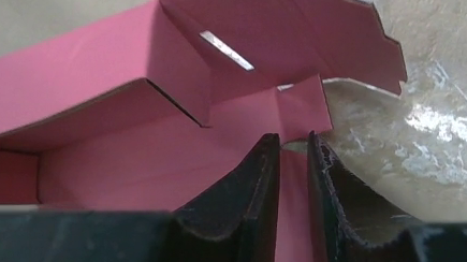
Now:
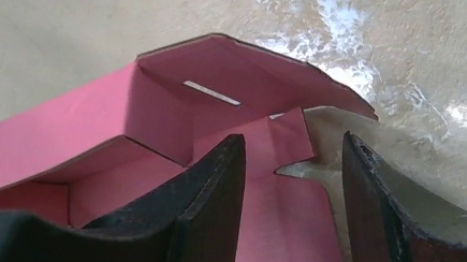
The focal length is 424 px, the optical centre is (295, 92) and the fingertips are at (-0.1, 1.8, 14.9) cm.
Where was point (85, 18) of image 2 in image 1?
out of view
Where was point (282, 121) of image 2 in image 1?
[293, 92]
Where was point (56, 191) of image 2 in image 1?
[24, 163]
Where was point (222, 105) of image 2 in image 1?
[235, 68]
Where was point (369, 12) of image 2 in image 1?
out of view
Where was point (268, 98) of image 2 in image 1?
[284, 64]
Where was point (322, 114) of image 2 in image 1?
[336, 88]
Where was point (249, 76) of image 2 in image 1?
[278, 32]
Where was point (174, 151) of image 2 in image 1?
[194, 109]
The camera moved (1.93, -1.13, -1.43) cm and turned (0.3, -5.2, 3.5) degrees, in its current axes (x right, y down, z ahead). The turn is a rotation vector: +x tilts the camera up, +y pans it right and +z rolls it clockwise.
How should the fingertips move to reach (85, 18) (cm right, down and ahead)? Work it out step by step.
Same point in image 1: out of view, so can't triangulate
Estimated depth ≈ 24.4 cm
Right of the camera = (x - centre x) × depth / focal length = (85 - 295) × 24.4 / 424 = -12.1 cm
Down from the camera = (y - centre y) × depth / focal length = (18 - 92) × 24.4 / 424 = -4.3 cm
Offset = (right, down, depth) - fingertips = (-12.1, -4.3, 24.4) - (-0.1, 1.8, 14.9) = (-12.0, -6.1, 9.5) cm
Is that point where the fingertips would close? no
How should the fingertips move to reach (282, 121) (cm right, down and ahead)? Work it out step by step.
Same point in image 1: (293, 92)
Lens distortion: small
Corrected for the turn = (293, 92) rotated by (-0.3, 5.2, -3.5) degrees = (332, 93)
Parallax in x = 332 - 282 = 50 px
Pixels from centre = 332 - 295 = 37 px
Depth = (focal length × move right - pixels from centre × move ahead) / parallax = (424 × 1.93 - 37 × (-1.43)) / 50 = (818.32 - (-52.91)) / 50 = 871.23 / 50 = 17.4 cm
Right of the camera = (x - centre x) × depth / focal length = (282 - 295) × 17.4 / 424 = -0.5 cm
Down from the camera = (y - centre y) × depth / focal length = (121 - 92) × 17.4 / 424 = 1.2 cm
Offset = (right, down, depth) - fingertips = (-0.5, 1.2, 17.4) - (-0.1, 1.8, 14.9) = (-0.4, -0.6, 2.5) cm
Is that point where the fingertips would close? no
